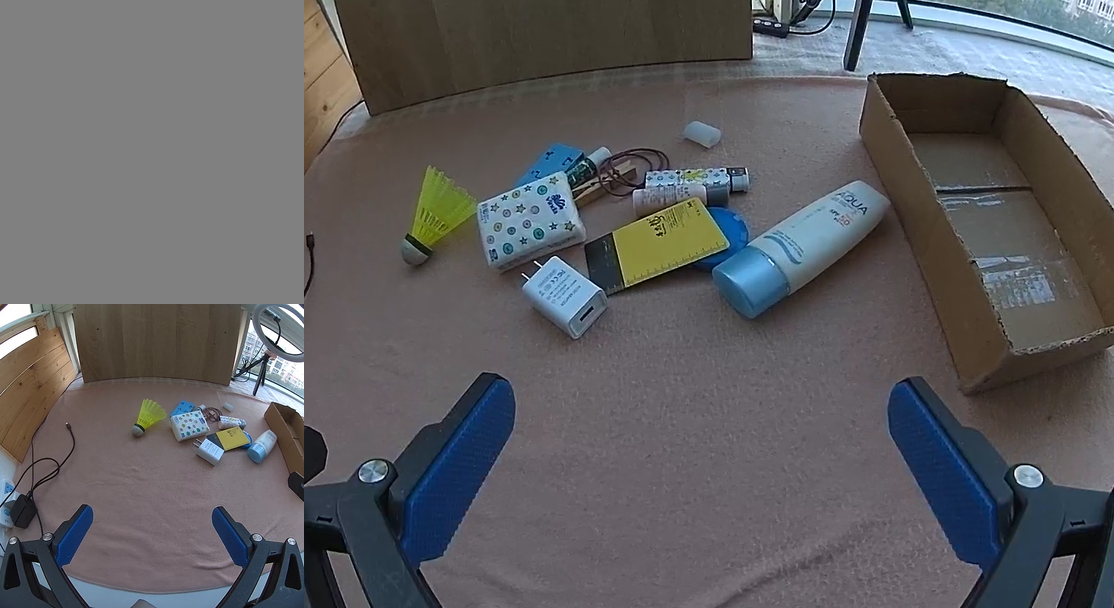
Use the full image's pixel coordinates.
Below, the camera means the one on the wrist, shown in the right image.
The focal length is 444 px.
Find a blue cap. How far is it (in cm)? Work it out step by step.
Pixel: (751, 282)
Endpoints: (732, 256), (768, 307)
Apparent size = sqrt((768 - 732)^2 + (307 - 256)^2) = 62 px
Real size: about 3.9 cm
Depth = focal length * real size / apparent size = 444 * 3.9 / 62 = 27.9 cm
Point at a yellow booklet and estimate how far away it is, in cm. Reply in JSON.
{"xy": [665, 247], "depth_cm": 30.5}
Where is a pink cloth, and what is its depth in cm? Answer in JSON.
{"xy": [698, 433], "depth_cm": 23.7}
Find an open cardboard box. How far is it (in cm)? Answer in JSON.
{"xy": [1049, 354], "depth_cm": 18.9}
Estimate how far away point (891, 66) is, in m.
0.47
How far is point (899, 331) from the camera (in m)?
0.27
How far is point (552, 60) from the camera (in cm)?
47.8
